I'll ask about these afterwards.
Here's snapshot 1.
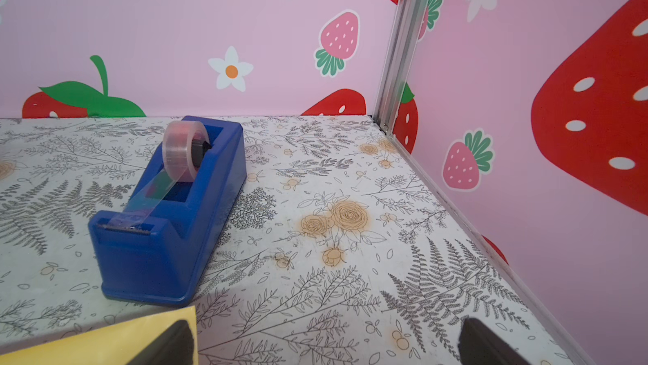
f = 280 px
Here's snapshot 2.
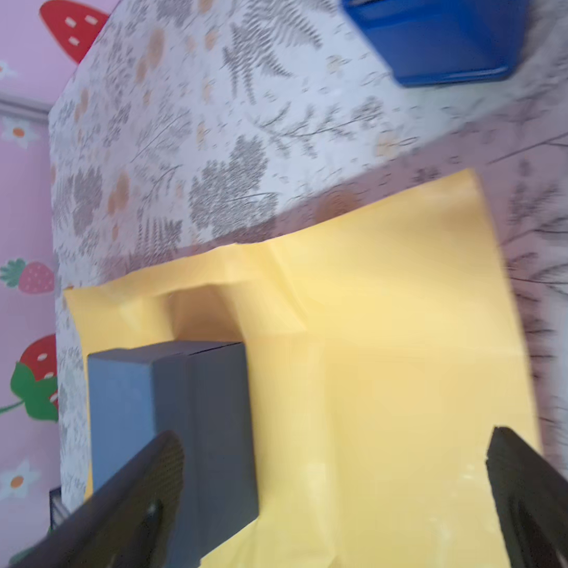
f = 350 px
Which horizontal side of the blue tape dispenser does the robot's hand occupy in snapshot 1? Right
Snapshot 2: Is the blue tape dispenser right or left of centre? Right
